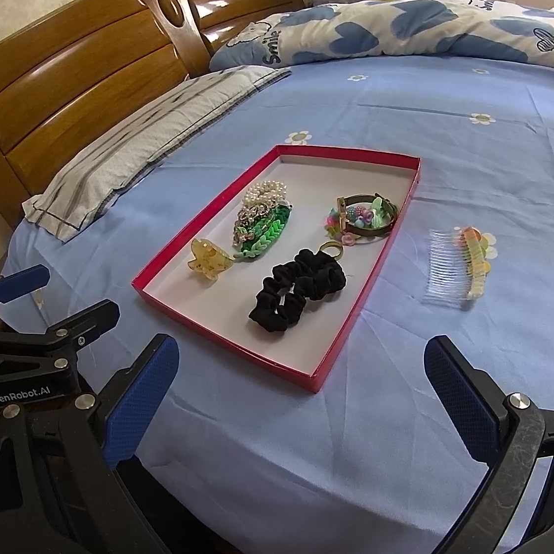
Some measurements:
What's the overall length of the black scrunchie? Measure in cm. 8.8
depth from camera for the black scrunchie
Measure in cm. 24.0
